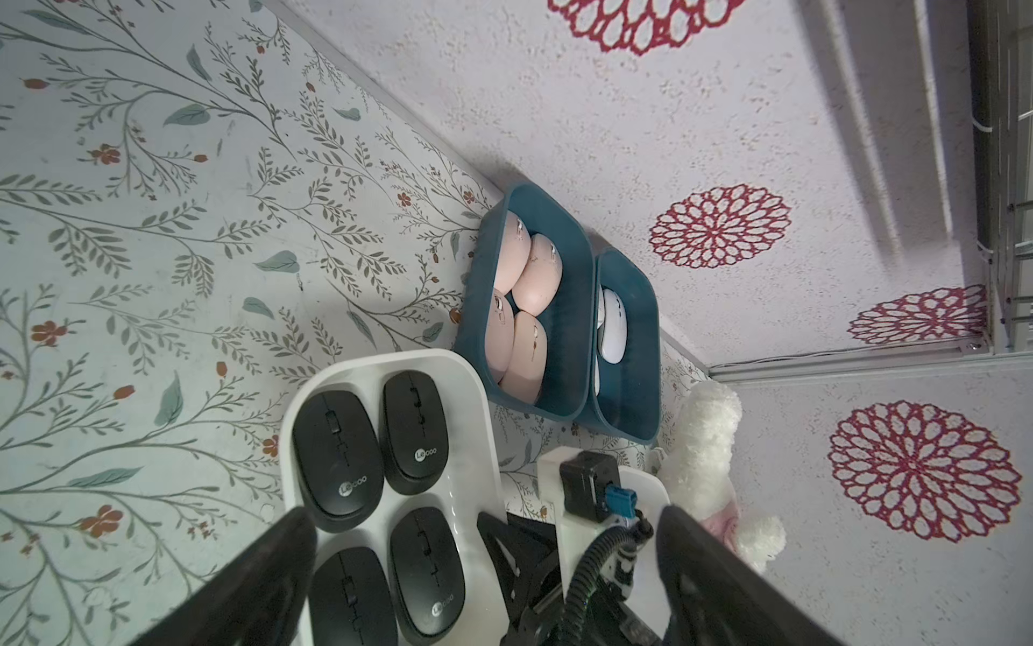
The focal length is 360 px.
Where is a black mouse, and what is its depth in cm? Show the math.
Position in the image: (425, 555)
Edges: (394, 580), (462, 571)
Size in pixels = sqrt((462 - 394)^2 + (580 - 571)^2) = 69 px
Real size: about 5.8 cm
Depth = focal length * real size / size in pixels = 360 * 5.8 / 69 = 30.3 cm
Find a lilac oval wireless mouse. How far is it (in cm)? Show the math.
Position in the image: (536, 288)
Edges: (525, 311), (552, 243)
Size in pixels = sqrt((552 - 525)^2 + (311 - 243)^2) = 73 px
Real size: about 9.5 cm
Depth = focal length * real size / size in pixels = 360 * 9.5 / 73 = 46.8 cm
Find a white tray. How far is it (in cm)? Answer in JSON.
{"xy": [464, 494], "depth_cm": 34.1}
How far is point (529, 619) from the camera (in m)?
0.243
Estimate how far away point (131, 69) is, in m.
0.257
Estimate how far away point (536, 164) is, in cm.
48.0
